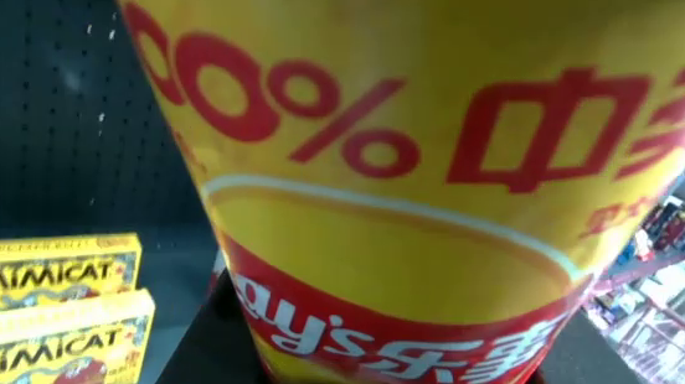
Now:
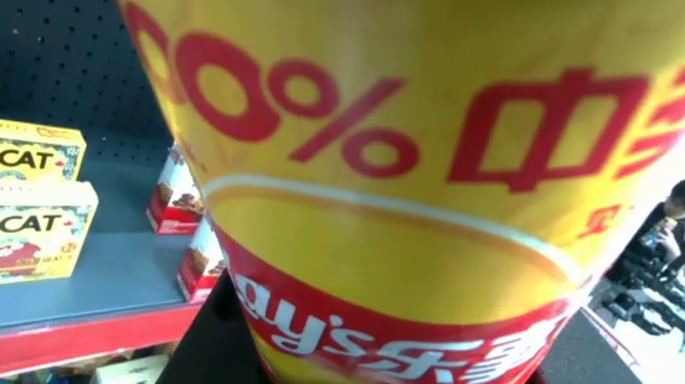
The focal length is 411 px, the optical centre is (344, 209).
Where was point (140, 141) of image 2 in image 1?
[195, 228]
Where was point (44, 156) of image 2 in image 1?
[104, 266]
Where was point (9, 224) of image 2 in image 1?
[74, 347]
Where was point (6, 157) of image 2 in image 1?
[72, 274]
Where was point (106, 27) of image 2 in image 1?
[151, 131]
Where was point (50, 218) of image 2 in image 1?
[111, 334]
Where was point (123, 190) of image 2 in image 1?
[183, 279]
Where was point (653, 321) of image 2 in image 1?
out of view
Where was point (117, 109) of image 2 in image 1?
[170, 202]
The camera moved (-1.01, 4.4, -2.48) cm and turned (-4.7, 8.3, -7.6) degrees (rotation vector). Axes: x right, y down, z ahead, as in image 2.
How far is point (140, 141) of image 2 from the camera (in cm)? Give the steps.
In image 1: (195, 228)
Lens distortion: small
With the camera's turn undone = (195, 228) rotated by (4.7, -8.3, 7.6) degrees = (124, 169)
Parallax in y = 169 - 141 = 28 px
Pixels from centre = 169 - 209 = -40 px
Depth = (focal length × move down - pixels from centre × move ahead) / parallax = (411 × 4.4 - (-40) × (-2.48)) / 28 = (1808.4 - 99.2) / 28 = 1709.2 / 28 = 61.0 cm
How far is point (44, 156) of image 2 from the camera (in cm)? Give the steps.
In image 1: (104, 266)
Lens distortion: small
With the camera's turn undone = (104, 266) rotated by (4.7, -8.3, 7.6) degrees = (14, 197)
Parallax in y = 197 - 156 = 41 px
Pixels from centre = 197 - 209 = -12 px
Depth = (focal length × move down - pixels from centre × move ahead) / parallax = (411 × 4.4 - (-12) × (-2.48)) / 41 = (1808.4 - 29.76) / 41 = 1778.64 / 41 = 43.4 cm
